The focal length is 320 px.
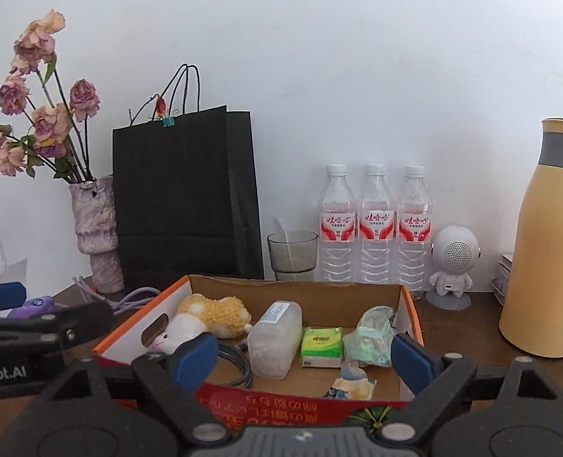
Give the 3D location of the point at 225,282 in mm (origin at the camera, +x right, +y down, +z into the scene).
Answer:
(-85, 81, 475)

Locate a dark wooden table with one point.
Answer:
(469, 334)

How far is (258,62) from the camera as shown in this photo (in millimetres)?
530

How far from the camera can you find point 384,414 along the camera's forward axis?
0.210 meters

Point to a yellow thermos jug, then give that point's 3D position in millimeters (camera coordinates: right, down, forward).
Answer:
[551, 252], at (328, 20, 290)

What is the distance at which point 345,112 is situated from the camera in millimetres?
516

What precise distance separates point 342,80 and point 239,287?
1.246ft

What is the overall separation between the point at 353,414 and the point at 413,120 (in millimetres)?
460

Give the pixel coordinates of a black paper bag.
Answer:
(183, 196)

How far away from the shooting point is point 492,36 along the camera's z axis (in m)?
0.410

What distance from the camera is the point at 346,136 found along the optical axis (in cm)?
52.5

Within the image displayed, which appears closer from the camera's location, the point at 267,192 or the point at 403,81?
the point at 403,81

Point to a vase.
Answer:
[94,234]

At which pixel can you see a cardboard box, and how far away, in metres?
(410,317), 0.333 metres

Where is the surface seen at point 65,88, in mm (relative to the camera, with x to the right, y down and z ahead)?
(-560, -375, 640)

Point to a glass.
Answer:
[292,252]

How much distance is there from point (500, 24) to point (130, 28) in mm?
754

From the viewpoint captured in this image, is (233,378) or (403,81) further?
(403,81)

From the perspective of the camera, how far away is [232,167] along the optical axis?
1.569 ft

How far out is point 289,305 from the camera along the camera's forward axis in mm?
388

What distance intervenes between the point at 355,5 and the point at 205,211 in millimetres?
446

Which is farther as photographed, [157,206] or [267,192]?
[267,192]

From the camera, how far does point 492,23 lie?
0.402 metres
